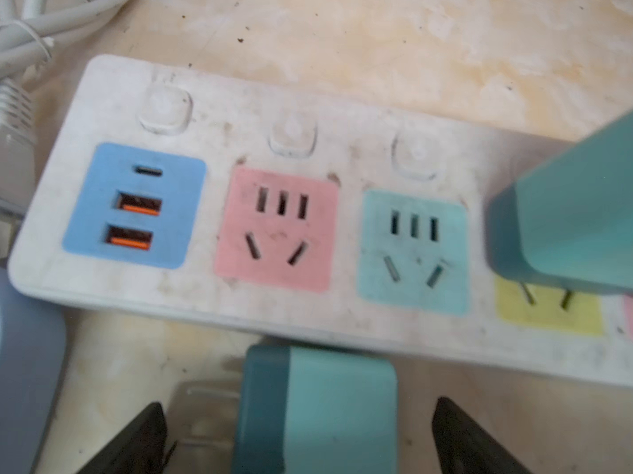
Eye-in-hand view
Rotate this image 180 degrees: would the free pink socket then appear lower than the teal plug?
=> yes
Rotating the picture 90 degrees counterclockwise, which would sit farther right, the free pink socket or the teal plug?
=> the teal plug
